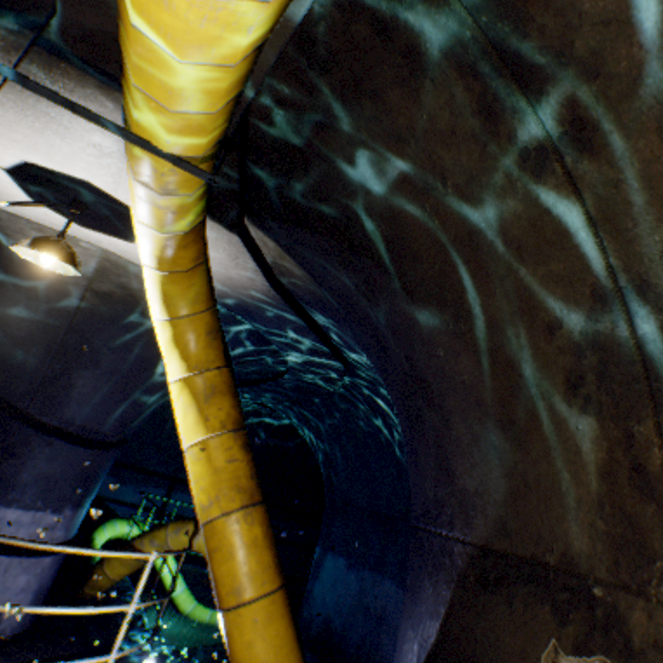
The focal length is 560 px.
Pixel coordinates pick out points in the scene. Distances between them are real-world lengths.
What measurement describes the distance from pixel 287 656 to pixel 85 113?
3.10 m

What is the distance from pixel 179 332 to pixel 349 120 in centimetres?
205

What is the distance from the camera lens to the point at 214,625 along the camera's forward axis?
1274cm

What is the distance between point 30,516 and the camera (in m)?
6.74

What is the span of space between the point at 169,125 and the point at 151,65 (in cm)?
42

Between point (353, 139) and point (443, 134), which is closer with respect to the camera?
point (443, 134)

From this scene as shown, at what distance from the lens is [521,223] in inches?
80.3

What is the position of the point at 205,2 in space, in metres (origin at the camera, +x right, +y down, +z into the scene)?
(-0.27, -0.72, 1.20)

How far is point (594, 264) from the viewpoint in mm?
1844

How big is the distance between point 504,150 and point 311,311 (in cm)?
376

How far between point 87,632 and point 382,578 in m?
4.14

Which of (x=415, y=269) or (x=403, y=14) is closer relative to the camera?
(x=403, y=14)

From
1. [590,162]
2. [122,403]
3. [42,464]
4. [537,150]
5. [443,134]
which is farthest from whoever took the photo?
[122,403]

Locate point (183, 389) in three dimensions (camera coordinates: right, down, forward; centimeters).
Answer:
(-95, 36, 390)

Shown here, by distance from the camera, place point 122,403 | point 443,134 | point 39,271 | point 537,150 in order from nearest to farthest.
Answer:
point 537,150 → point 443,134 → point 39,271 → point 122,403

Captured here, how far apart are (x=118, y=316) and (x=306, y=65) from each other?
15.5 ft

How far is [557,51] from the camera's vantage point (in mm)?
1544

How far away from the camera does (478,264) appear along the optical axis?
2.34 metres

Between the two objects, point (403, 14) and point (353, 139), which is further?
point (353, 139)

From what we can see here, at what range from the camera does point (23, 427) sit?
661cm

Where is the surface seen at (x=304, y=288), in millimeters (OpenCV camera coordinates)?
(-201, -382, 4792)

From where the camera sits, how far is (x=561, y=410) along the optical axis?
2170mm

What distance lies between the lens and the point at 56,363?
656cm
